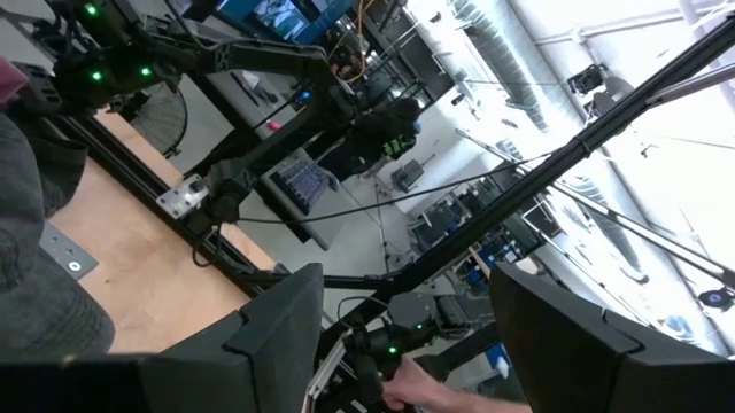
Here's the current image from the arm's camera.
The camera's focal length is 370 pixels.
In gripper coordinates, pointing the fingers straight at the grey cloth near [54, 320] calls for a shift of 0.224 m to the left and 0.100 m down.
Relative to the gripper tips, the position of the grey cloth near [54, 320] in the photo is lower.
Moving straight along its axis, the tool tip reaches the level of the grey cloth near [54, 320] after 0.111 m.
